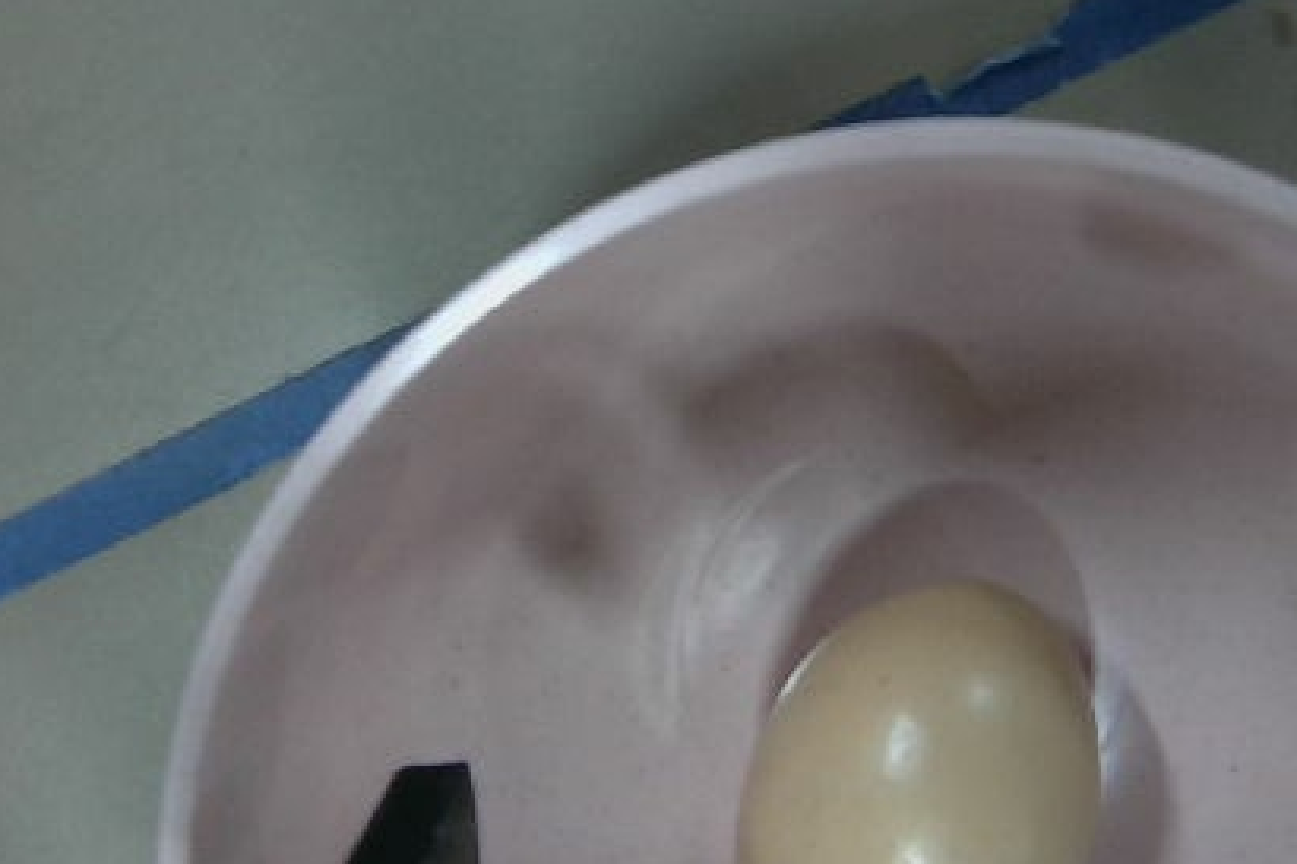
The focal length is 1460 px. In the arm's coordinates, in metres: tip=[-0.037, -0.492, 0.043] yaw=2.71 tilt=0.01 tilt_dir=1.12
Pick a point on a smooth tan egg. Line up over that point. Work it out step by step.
Smooth tan egg: pixel (918, 776)
Where the gripper would land: (906, 755)
Offset right in the picture ≈ 0.001 m
Offset up in the picture ≈ -0.003 m
Picture right, in the arm's axes = (cos(yaw), sin(yaw)) = (cos(2.71), sin(2.71)) = (-0.908, 0.418)
Picture up, in the arm's axes = (-sin(yaw), cos(yaw)) = (-0.418, -0.908)
Move = offset right × picture right + offset up × picture up = 0.001 × (-0.908, 0.418) + (-0.003) × (-0.418, -0.908) = (0.000, 0.003) m
Target = tip + move = (-0.037, -0.492) + (0.000, 0.003) = (-0.037, -0.489) m
Length of the move = √(0.000² + 0.003²) = 0.003 m
Lined up before moving (within 0.02 m)? 0.003 < 0.02, so yes
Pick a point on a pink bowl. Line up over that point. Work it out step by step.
Pink bowl: pixel (510, 425)
Where the gripper would land: (906, 755)
Offset right in the picture ≈ -0.044 m
Offset up in the picture ≈ 0.040 m
Picture right, in the arm's axes = (cos(yaw), sin(yaw)) = (cos(2.71), sin(2.71)) = (-0.908, 0.418)
Picture up, in the arm's axes = (-sin(yaw), cos(yaw)) = (-0.418, -0.908)
Move = offset right × picture right + offset up × picture up = -0.044 × (-0.908, 0.418) + 0.040 × (-0.418, -0.908) = (0.023, -0.055) m
Target = tip + move = (-0.037, -0.492) + (0.023, -0.055) = (-0.014, -0.547) m
Length of the move = √(0.023² + (-0.055)²) = 0.060 m
Lined up before moving (within 0.02 m)? 0.060 ≥ 0.02, so no
